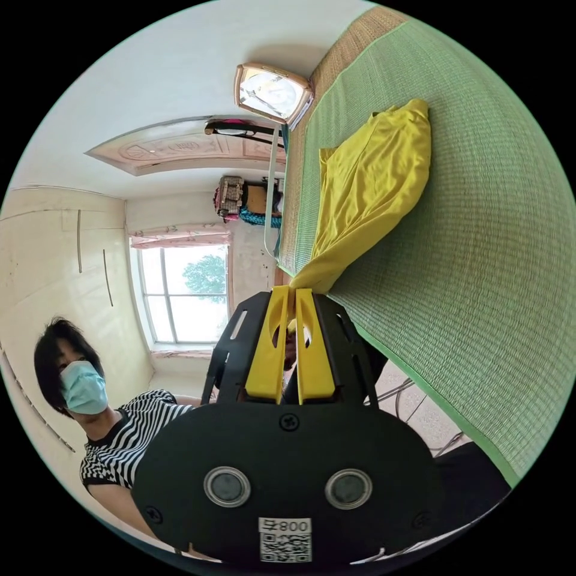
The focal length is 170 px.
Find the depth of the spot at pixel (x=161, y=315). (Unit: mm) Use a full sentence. The range from the camera to the spot at pixel (x=161, y=315) is 3029 mm.
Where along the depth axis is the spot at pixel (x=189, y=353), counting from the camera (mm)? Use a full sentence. The estimated depth of the spot at pixel (x=189, y=353) from the camera is 3087 mm.
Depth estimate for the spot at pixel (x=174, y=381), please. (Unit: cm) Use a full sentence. Measured from the camera, the spot at pixel (x=174, y=381) is 298.7 cm away.
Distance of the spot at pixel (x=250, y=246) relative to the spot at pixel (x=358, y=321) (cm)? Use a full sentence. The 3D distance between the spot at pixel (x=358, y=321) and the spot at pixel (x=250, y=246) comes to 279.4 cm.
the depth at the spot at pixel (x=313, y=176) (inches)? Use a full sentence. The spot at pixel (x=313, y=176) appears at a camera distance of 18.9 in.
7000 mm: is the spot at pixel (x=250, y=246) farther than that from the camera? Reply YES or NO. NO
